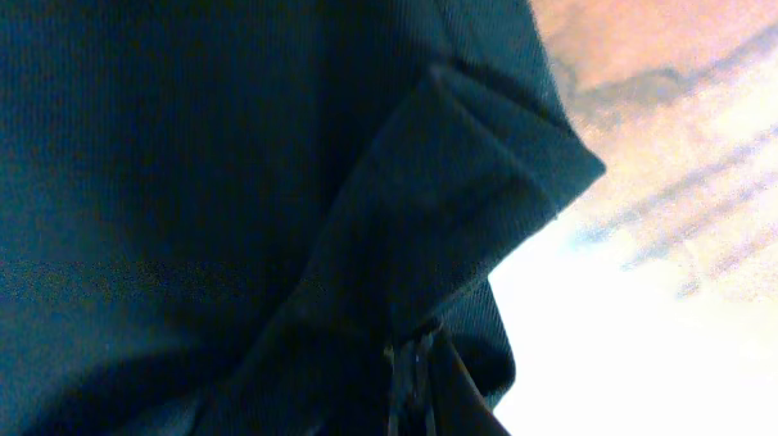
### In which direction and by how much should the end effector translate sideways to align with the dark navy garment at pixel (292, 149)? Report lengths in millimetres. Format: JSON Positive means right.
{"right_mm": -25}

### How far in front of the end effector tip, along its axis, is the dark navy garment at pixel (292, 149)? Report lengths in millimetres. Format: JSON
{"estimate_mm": 17}

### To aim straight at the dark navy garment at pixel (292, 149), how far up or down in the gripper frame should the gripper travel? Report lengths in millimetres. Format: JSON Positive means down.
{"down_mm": -44}

